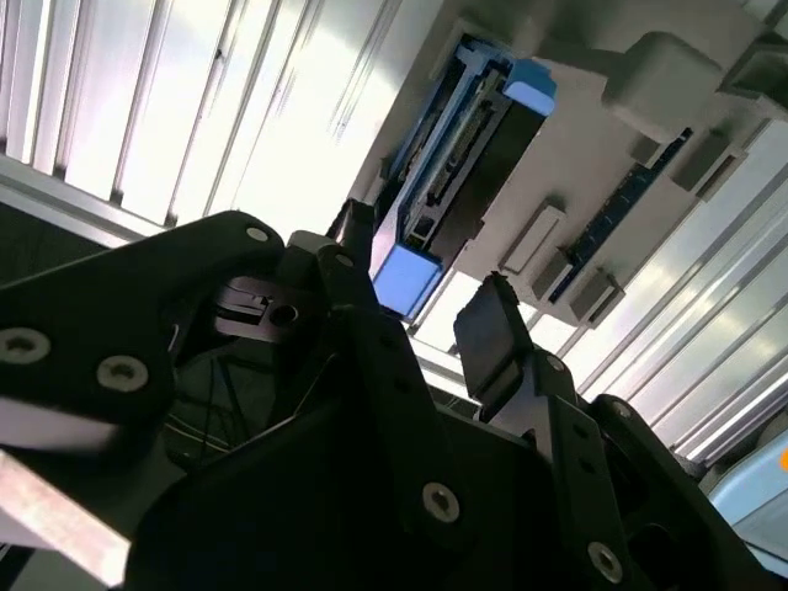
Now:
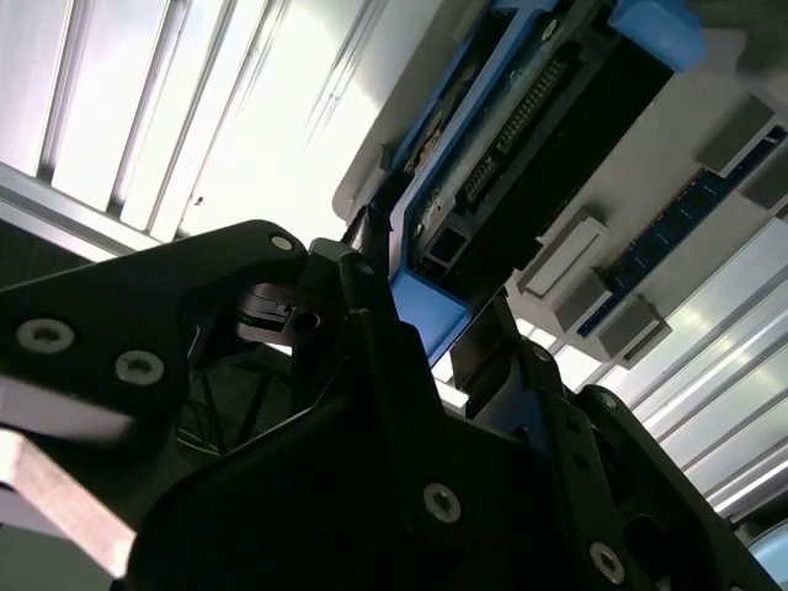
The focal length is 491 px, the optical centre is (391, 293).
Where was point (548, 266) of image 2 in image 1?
[521, 247]
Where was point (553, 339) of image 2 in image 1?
[533, 310]
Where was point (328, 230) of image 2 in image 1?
hidden
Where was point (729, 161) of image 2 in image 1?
[652, 156]
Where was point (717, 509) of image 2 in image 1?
[691, 454]
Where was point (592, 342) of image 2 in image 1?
[564, 310]
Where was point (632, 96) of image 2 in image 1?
[519, 131]
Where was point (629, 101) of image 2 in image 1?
[518, 134]
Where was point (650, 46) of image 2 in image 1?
[523, 104]
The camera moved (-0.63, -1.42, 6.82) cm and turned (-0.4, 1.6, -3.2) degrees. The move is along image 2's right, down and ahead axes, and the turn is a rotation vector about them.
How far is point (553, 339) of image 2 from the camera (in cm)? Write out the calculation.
Same point in image 1: (533, 310)
Lens distortion: small
With the camera's turn undone = (533, 310) rotated by (0.4, -1.6, 3.2) degrees = (517, 314)
Disparity in x = 517 - 553 = -36 px
Pixels from centre = 517 - 391 = 126 px
Depth = (focal length × move right - pixels from centre × move ahead) / disparity = (491 × (-0.63) - 126 × 6.82) / (-36) = (-309.33 - 859.32) / (-36) = -1168.65 / (-36) = 32.5 cm
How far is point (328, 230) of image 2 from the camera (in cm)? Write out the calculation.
Same point in image 1: hidden, so can't triangulate
Depth by eye ≈ 28.6 cm
